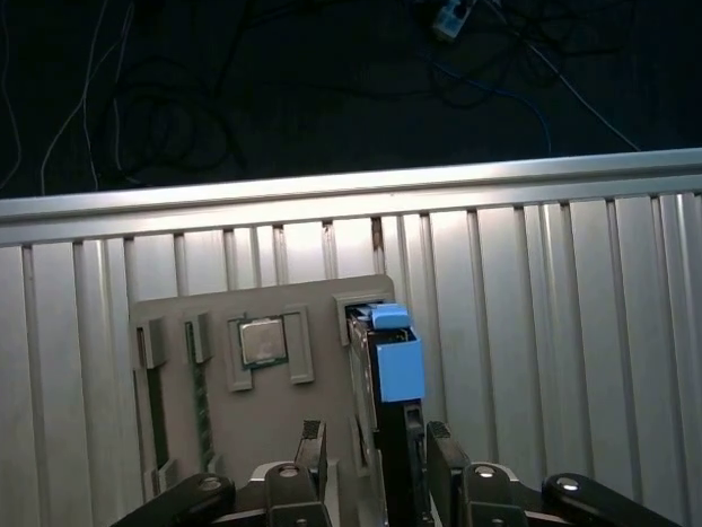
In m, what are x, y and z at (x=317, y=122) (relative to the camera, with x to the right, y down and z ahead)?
(-0.091, -0.383, 1.214)

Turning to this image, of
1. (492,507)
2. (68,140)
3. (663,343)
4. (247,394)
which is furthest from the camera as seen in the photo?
(68,140)

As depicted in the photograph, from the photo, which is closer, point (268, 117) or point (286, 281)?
point (286, 281)

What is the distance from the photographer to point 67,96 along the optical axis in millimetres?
1199

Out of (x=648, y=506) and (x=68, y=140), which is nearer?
(x=648, y=506)

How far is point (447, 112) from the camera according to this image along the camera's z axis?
1.231 m

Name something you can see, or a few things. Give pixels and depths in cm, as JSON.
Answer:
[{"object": "disk", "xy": [395, 424], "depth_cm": 20.5}, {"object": "beige holder plate", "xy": [330, 300], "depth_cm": 35.4}, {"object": "processor chip", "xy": [262, 342], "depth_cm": 34.1}]

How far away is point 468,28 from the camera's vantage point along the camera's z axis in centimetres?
123.2

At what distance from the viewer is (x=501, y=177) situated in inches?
14.59

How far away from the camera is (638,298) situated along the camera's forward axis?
0.373 metres

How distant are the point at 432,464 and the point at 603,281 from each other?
0.303 metres

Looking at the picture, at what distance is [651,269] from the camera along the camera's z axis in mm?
374

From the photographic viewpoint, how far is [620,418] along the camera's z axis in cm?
36.8

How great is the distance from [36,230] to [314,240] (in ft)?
0.729

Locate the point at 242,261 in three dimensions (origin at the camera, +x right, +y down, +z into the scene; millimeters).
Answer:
(-88, -2, 361)

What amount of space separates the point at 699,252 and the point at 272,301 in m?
0.363

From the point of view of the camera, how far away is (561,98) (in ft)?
4.078

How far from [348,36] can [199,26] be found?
406 millimetres
